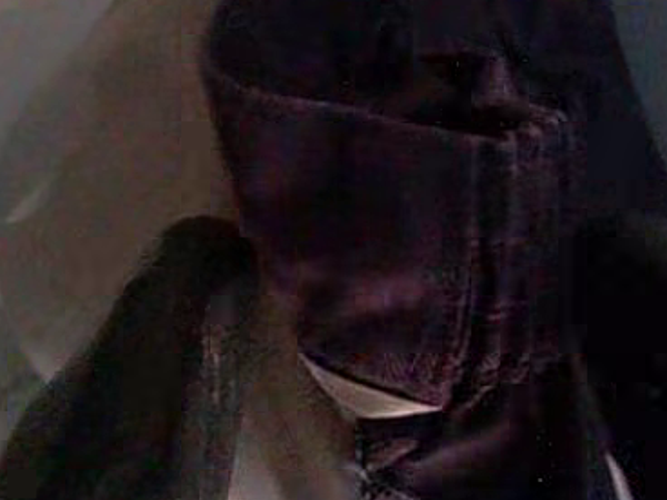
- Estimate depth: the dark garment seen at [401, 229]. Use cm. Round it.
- 8 centimeters
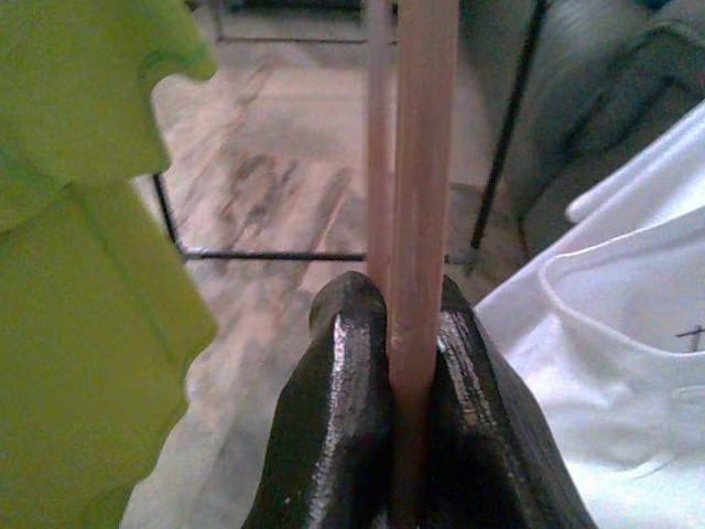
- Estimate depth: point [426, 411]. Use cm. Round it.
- 6 centimeters
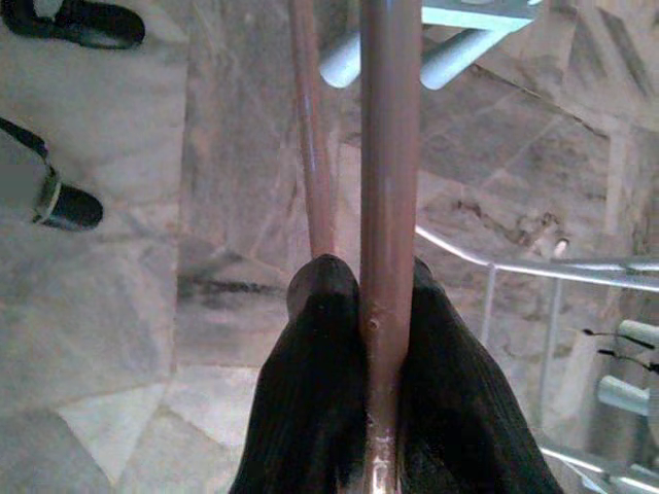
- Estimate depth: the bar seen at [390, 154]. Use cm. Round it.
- 6 centimeters
